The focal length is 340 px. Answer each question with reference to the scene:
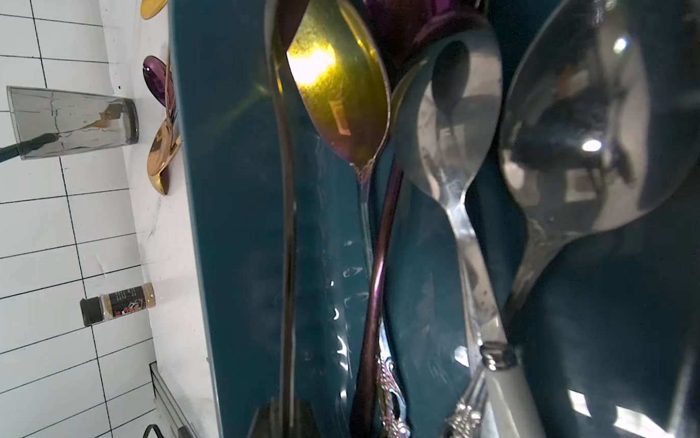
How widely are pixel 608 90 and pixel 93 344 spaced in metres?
0.752

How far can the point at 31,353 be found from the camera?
0.491 meters

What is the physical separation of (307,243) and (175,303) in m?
0.354

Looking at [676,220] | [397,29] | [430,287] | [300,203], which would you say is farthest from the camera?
[300,203]

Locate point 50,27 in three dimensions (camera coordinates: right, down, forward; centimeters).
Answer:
(-50.7, -30.5, 50.0)

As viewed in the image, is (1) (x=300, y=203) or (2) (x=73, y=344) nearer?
(1) (x=300, y=203)

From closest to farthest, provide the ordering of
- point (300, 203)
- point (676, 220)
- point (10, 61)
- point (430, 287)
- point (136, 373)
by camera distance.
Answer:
point (676, 220)
point (430, 287)
point (300, 203)
point (10, 61)
point (136, 373)

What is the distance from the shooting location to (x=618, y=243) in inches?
3.61

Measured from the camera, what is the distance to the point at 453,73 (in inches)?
3.85

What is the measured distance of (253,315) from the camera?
0.145 meters

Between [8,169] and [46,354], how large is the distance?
0.991 feet

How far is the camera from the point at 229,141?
0.135 metres

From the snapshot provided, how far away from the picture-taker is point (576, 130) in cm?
8.2

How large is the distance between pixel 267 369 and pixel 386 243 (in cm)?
7.5

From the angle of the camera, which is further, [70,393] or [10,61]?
[70,393]

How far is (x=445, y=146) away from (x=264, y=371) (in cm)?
11.4

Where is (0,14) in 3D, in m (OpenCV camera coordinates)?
(-0.555, -0.307, 0.454)

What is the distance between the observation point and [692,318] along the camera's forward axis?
0.284ft

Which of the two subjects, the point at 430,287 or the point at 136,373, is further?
the point at 136,373

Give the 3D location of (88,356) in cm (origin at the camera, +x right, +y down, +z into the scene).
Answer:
(-48.4, 23.8, 55.4)

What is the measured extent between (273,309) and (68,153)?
1.391 ft

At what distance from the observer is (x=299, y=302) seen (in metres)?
0.160

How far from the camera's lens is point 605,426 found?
100 mm
